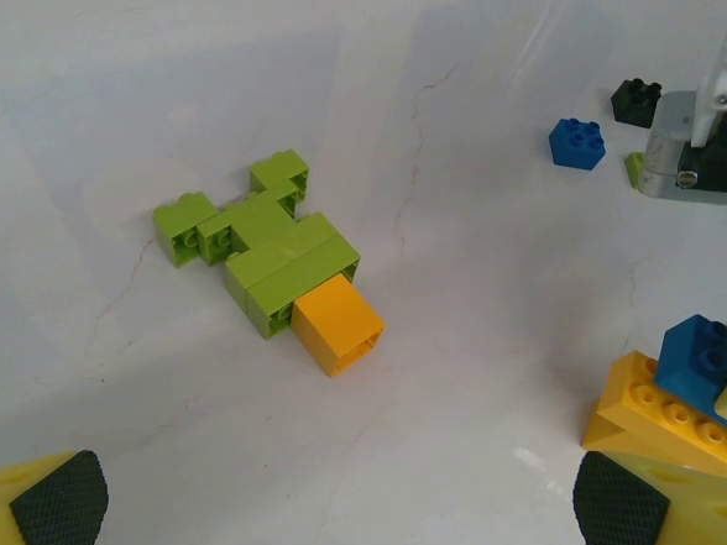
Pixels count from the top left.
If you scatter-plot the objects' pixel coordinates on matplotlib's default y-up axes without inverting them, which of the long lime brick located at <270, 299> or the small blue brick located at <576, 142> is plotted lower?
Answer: the small blue brick
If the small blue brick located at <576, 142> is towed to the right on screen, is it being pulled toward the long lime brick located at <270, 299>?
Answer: no
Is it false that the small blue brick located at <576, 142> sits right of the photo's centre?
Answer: no
